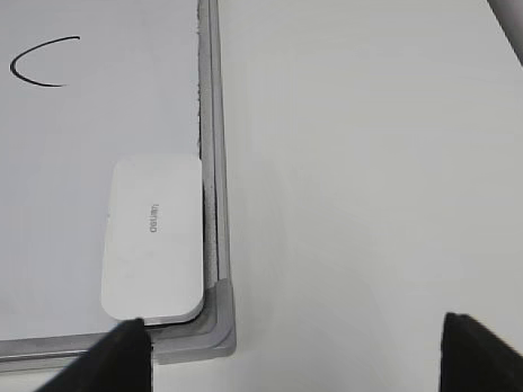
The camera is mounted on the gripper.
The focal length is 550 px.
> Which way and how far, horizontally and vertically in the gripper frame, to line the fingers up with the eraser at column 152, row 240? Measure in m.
0.086 m left and 0.073 m down.
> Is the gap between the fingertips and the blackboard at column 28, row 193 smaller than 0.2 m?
Nope.
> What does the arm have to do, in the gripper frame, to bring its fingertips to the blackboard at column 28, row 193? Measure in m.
0.186 m left, 0.062 m down and 0.283 m forward.
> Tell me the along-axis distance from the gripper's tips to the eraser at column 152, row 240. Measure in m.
Roughly 0.223 m.
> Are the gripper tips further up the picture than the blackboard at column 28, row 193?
Nope.
